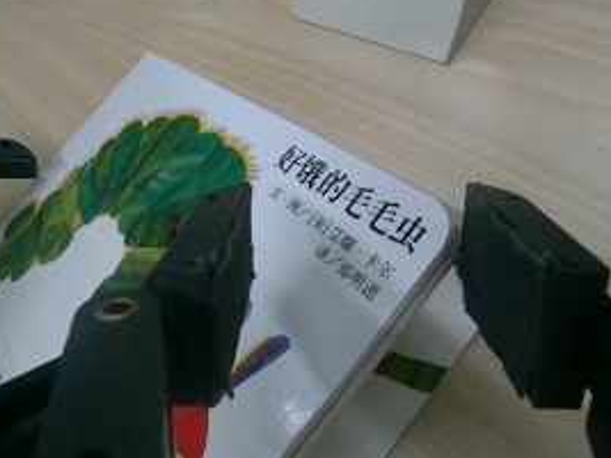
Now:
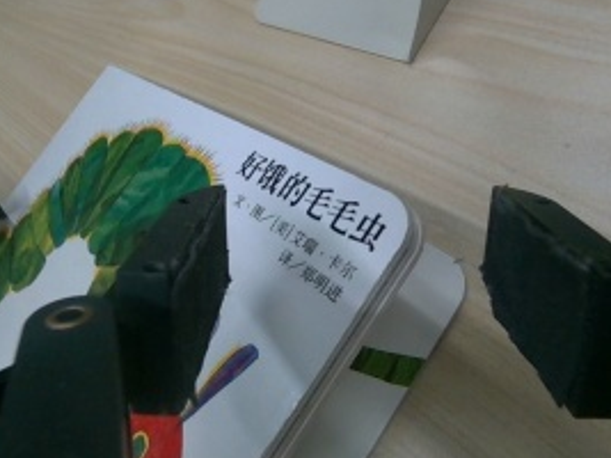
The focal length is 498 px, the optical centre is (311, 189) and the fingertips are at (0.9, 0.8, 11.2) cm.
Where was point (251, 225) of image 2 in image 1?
[287, 218]
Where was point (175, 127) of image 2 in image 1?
[212, 116]
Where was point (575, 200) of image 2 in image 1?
[608, 200]
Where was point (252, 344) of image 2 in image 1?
[284, 335]
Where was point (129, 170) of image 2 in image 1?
[163, 154]
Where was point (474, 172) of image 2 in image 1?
[509, 170]
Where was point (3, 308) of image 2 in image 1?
[27, 279]
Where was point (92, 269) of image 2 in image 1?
[121, 248]
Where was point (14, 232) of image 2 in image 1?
[43, 207]
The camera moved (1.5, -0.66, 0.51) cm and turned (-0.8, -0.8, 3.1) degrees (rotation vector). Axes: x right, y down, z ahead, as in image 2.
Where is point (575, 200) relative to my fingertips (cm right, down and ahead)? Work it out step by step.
Same point in image 1: (608, 200)
Lens distortion: small
With the camera's turn undone = (608, 200) rotated by (0.8, 0.8, -3.1) degrees = (617, 177)
Shift in x = 617 - 575 = 42 px
Pixels from centre = 617 - 311 = 306 px
Depth = (focal length × move right - pixels from centre × move ahead) / shift = (498 × 1.5 - 306 × 0.51) / 42 = (747 - 156.06) / 42 = 590.94 / 42 = 14.1 cm
Right of the camera = (x - centre x) × depth / focal length = (575 - 311) × 14.1 / 498 = 7.5 cm
Down from the camera = (y - centre y) × depth / focal length = (200 - 189) × 14.1 / 498 = 0.3 cm
Offset = (right, down, depth) - fingertips = (7.5, 0.3, 14.1) - (0.9, 0.8, 11.2) = (6.6, -0.5, 2.9) cm
If I closed now, would that point be between the fingertips? no
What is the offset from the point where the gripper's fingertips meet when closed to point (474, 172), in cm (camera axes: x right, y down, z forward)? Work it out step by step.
Same point in image 1: (509, 170)
Lens distortion: small
With the camera's turn undone = (509, 170) rotated by (0.8, 0.8, -3.1) degrees = (516, 152)
Shift in x = 516 - 474 = 42 px
Pixels from centre = 516 - 311 = 205 px
Depth = (focal length × move right - pixels from centre × move ahead) / shift = (498 × 1.5 - 205 × 0.51) / 42 = (747 - 104.55) / 42 = 642.45 / 42 = 15.3 cm
Right of the camera = (x - centre x) × depth / focal length = (474 - 311) × 15.3 / 498 = 5.0 cm
Down from the camera = (y - centre y) × depth / focal length = (172 - 189) × 15.3 / 498 = -0.5 cm
Offset = (right, down, depth) - fingertips = (5.0, -0.5, 15.3) - (0.9, 0.8, 11.2) = (4.1, -1.3, 4.1) cm
If I closed now, would that point be between the fingertips? no
